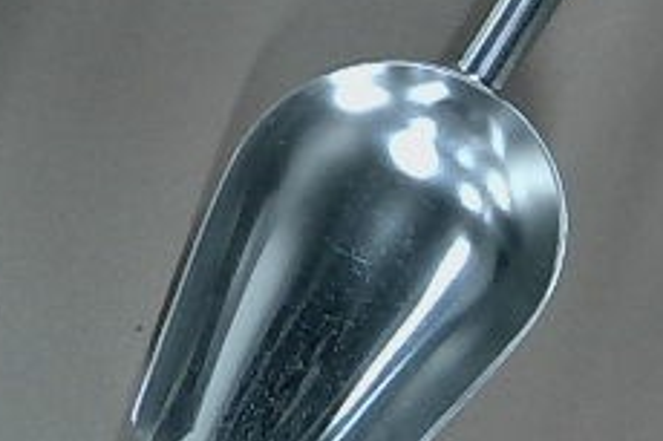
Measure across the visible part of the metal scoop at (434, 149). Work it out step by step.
Real span ≈ 8.1 cm
Edges: (339, 70), (560, 255)
Span in pixels = √((560 - 339)² + (255 - 70)²) = 288 px
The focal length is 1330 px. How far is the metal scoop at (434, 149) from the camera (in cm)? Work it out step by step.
Distance from the camera = focal length × real span / span in pixels = 1330 × 8.1 / 288 = 37.4 cm
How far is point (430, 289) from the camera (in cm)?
38.3
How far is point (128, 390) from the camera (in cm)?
40.2
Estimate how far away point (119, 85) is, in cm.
40.4
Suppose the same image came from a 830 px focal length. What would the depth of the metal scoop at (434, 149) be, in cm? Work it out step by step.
Distance from the camera = focal length × real span / span in pixels = 830 × 8.1 / 288 = 23.3 cm
